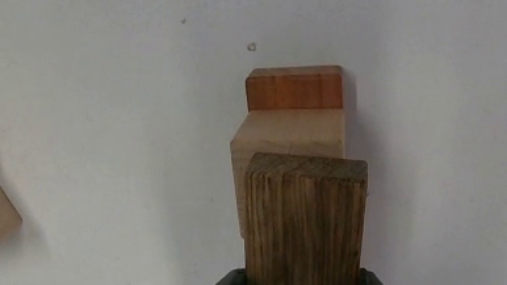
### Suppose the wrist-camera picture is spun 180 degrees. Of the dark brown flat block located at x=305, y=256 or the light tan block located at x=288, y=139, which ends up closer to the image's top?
the dark brown flat block

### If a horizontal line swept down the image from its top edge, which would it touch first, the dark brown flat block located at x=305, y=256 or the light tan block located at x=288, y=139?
the light tan block

